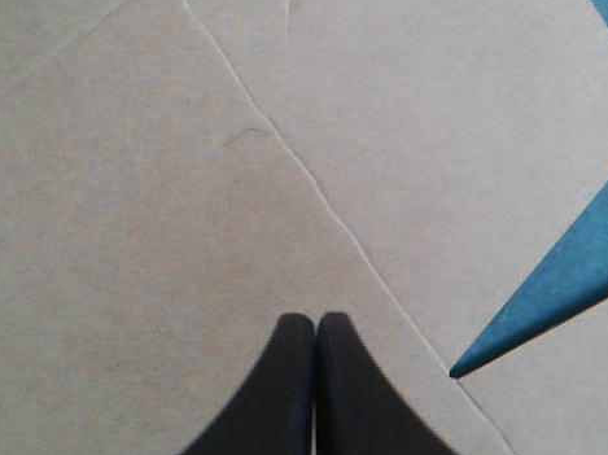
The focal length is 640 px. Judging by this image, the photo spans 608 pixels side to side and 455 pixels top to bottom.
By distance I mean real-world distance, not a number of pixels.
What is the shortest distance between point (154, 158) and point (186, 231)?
25 millimetres

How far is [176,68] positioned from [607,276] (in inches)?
5.86

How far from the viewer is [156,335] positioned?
0.212m

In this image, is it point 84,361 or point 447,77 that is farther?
point 84,361

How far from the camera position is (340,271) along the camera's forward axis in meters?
0.206

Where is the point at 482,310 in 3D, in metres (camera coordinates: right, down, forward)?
(0.057, 0.026, 0.205)

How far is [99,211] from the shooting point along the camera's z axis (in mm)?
206

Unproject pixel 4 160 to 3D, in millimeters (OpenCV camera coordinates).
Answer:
(-95, -22, 205)

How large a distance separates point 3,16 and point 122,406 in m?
0.130

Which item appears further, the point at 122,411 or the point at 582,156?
the point at 122,411

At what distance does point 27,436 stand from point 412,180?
0.153m

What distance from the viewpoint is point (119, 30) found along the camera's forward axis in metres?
0.196

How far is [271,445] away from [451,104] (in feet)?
0.466

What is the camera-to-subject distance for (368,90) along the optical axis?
195 mm

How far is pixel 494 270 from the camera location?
0.203m

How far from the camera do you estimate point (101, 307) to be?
21.2 cm

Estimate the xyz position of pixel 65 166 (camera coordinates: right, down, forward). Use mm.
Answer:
(-76, -19, 204)

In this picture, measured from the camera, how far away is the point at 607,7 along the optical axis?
0.616 feet

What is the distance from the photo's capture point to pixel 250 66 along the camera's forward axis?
7.71 inches

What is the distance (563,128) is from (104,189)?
5.67 inches
